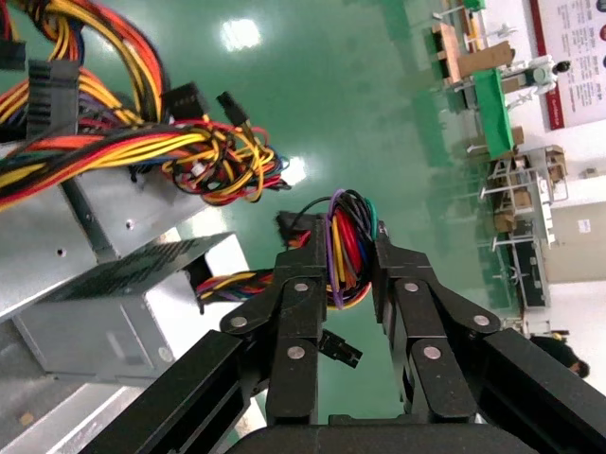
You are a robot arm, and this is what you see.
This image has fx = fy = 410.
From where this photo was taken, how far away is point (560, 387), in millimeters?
Estimated at 76 millimeters.
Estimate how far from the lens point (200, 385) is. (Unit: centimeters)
It's about 8.1 centimeters away.
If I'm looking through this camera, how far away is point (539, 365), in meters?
Point (539, 365) sits about 0.082 meters away.
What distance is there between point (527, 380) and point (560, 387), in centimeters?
Looks like 0.6 centimeters.
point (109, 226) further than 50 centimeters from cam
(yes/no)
No
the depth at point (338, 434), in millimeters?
I'd estimate 62 millimeters.
